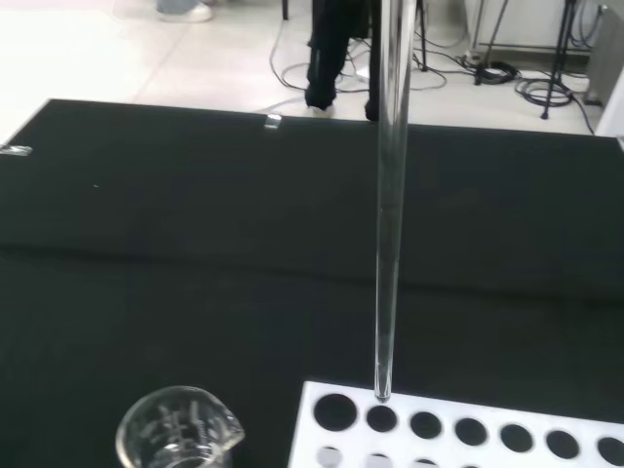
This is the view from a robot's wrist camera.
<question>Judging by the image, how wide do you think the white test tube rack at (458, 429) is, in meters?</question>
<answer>approximately 0.020 meters</answer>
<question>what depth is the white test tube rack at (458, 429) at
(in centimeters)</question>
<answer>approximately 39.8 centimeters</answer>
